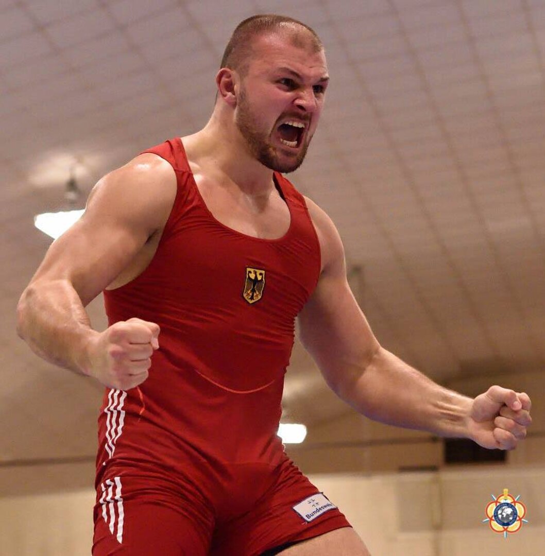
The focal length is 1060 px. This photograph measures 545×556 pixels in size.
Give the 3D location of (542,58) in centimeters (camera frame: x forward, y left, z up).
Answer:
(910, -231, 188)

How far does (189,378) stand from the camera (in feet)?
8.01

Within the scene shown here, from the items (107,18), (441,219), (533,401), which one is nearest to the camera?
(107,18)

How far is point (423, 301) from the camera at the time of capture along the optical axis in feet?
52.8

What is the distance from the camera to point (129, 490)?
2.31 m

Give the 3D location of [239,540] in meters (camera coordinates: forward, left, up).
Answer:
(2.44, 0.08, -0.60)

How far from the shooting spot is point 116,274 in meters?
2.35

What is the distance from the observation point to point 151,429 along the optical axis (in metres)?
2.40

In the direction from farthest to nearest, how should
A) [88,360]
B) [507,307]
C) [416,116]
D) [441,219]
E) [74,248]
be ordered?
1. [507,307]
2. [441,219]
3. [416,116]
4. [74,248]
5. [88,360]

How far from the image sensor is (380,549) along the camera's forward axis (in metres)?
6.84

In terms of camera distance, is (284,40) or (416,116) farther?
(416,116)

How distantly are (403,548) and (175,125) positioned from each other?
4698 millimetres

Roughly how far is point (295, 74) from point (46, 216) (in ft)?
23.3

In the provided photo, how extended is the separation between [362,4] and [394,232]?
5352 mm

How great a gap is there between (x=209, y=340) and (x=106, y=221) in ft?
1.19

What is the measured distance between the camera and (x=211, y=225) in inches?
97.7

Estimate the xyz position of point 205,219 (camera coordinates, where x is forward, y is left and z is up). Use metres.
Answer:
(2.48, 0.16, 0.14)

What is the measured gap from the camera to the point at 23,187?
10.7 meters

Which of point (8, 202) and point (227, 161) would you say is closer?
point (227, 161)

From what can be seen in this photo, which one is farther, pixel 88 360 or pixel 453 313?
pixel 453 313

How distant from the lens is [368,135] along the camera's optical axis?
34.6ft

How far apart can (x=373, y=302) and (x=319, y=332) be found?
1318 centimetres

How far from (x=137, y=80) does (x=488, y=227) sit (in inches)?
226
